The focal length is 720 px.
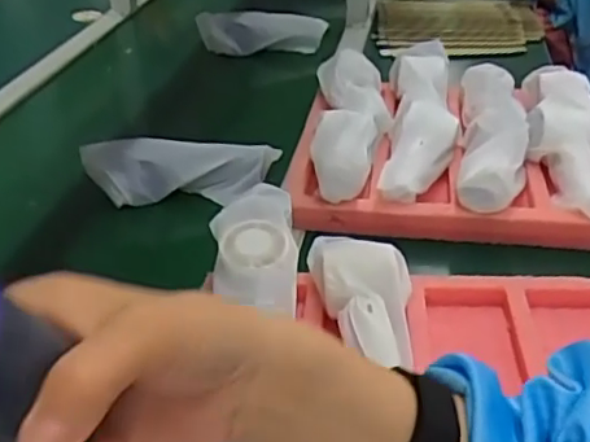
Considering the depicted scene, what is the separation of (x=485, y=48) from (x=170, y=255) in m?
0.69

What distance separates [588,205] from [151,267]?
457 mm

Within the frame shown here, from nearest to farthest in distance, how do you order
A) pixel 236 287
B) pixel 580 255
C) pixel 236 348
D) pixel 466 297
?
pixel 236 348, pixel 236 287, pixel 466 297, pixel 580 255

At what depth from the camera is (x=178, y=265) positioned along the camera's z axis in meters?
0.81

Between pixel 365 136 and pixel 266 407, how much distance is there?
50.3 centimetres

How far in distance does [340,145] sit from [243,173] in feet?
0.39

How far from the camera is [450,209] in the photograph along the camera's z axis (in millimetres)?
688

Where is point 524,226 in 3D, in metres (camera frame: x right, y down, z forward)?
(0.217, 0.005, 0.679)

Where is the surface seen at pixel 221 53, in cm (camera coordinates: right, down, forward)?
(-11.5, -26.1, 115.1)

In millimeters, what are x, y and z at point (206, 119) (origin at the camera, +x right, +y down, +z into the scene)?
(-151, -173, 1258)

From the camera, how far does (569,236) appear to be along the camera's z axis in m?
0.68

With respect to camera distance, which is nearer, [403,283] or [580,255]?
[403,283]

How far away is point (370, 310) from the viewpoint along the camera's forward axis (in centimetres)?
52.1

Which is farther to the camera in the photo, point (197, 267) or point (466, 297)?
point (197, 267)

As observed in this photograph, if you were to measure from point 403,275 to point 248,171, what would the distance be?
29.0cm

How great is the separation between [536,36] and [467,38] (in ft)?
0.40

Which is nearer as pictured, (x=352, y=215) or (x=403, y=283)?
(x=403, y=283)

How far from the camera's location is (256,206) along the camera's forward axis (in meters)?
0.58

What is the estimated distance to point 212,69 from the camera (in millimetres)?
1165

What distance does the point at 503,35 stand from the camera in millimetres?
1211

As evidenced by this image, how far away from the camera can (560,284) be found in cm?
58.8

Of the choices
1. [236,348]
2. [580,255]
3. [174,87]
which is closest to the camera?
[236,348]

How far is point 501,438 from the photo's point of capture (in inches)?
13.00
